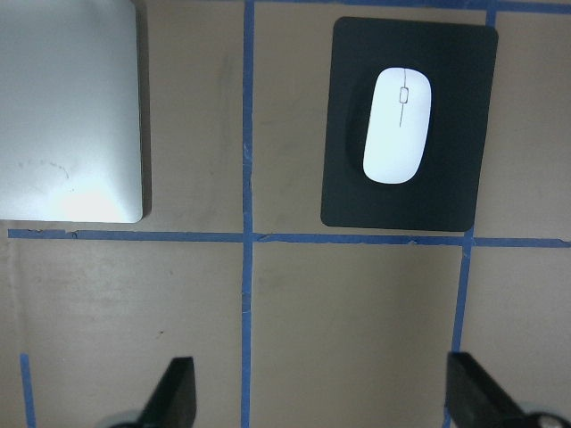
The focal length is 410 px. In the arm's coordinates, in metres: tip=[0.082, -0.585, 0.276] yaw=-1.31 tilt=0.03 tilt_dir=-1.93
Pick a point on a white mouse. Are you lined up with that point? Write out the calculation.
White mouse: pixel (397, 131)
Spot straight below the gripper: (292, 234)
Error right in the image ~ 0.102 m
Error up in the image ~ 0.103 m
Image right, in the arm's axes = (cos(yaw), sin(yaw)) = (cos(-1.31), sin(-1.31)) = (0.258, -0.966)
Image up, in the arm's axes = (-sin(yaw), cos(yaw)) = (0.966, 0.258)
Move = error right * image right + error up * image up = 0.102 * (0.258, -0.966) + 0.103 * (0.966, 0.258) = (0.126, -0.072) m
Goal = tip + move = (0.082, -0.585) + (0.126, -0.072) = (0.208, -0.657) m
Distance to move = sqrt(0.126**2 + (-0.072)**2) = 0.145 m
Lined up (within 0.02 m)? 0.145 >= 0.02, so no
